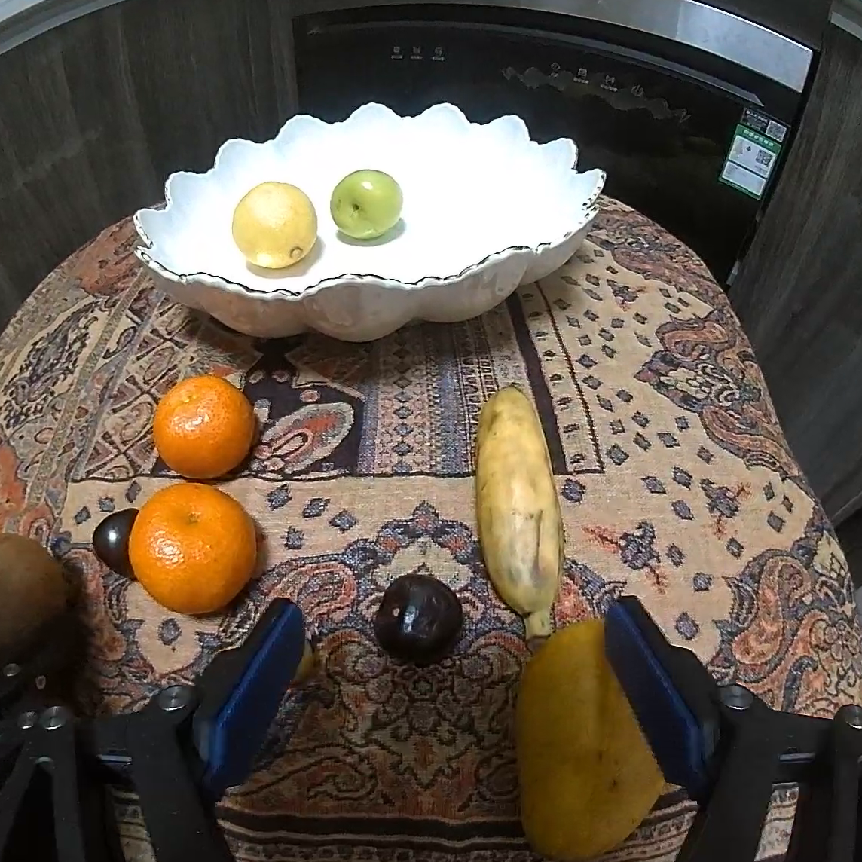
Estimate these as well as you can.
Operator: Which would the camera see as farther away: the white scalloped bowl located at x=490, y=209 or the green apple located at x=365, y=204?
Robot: The white scalloped bowl
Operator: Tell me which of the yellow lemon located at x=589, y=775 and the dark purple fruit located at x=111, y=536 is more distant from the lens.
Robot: The dark purple fruit
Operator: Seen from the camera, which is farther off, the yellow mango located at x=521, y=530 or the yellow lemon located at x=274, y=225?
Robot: The yellow lemon
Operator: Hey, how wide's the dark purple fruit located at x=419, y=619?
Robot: 2.7 centimeters
